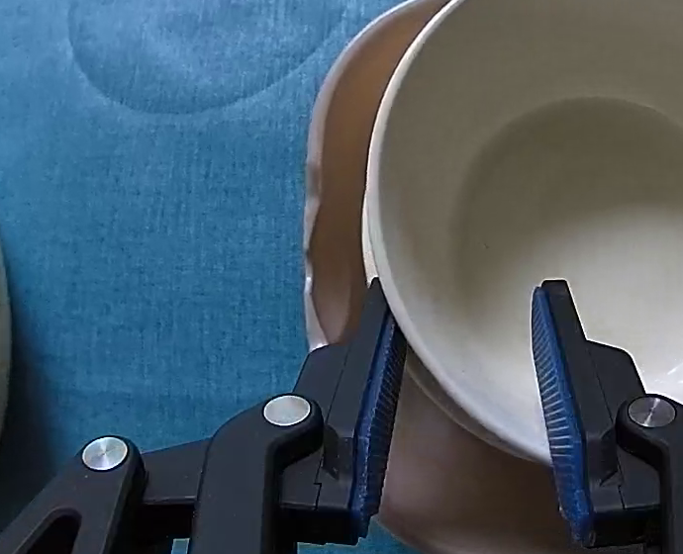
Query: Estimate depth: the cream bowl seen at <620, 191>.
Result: 146 millimetres.
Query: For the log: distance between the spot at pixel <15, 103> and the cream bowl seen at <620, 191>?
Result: 239 millimetres.
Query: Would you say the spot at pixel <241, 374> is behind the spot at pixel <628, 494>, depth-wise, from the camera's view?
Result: Yes.
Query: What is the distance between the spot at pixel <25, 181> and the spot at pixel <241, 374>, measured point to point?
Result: 119 millimetres.
